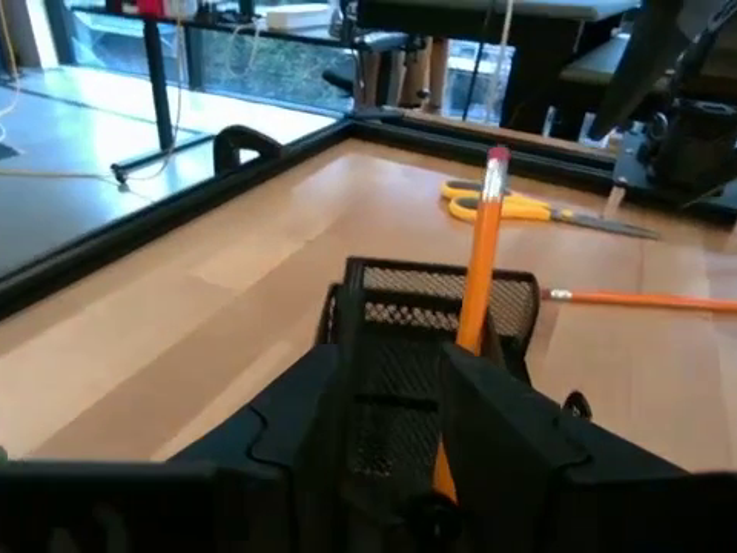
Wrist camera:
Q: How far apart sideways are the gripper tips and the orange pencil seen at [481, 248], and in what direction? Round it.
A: right by 4 centimetres
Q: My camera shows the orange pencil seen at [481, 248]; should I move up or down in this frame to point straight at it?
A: up
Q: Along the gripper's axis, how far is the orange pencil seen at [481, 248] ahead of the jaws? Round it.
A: 6 centimetres
